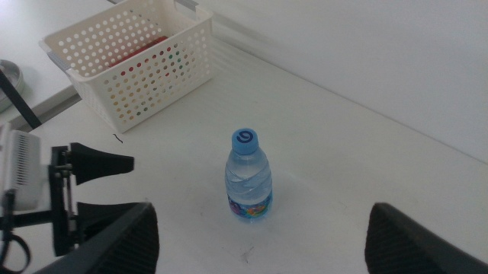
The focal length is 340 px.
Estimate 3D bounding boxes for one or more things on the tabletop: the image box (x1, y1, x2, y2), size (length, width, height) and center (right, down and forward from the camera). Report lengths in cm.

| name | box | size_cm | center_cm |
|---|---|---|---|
| clear plastic water bottle | [225, 129, 273, 221] | [5.9, 3.6, 16.6] | [0.7, 6.4, 45.1] |

